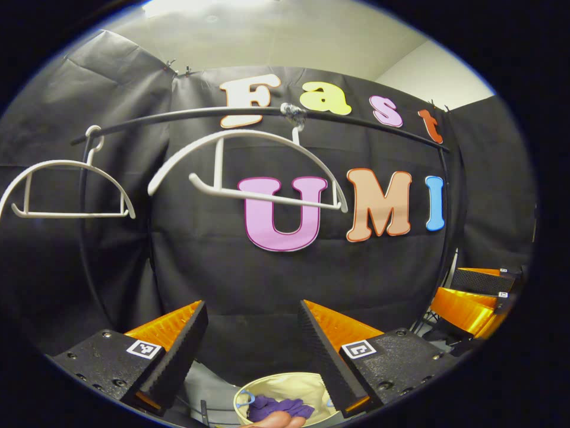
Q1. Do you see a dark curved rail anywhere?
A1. Yep.

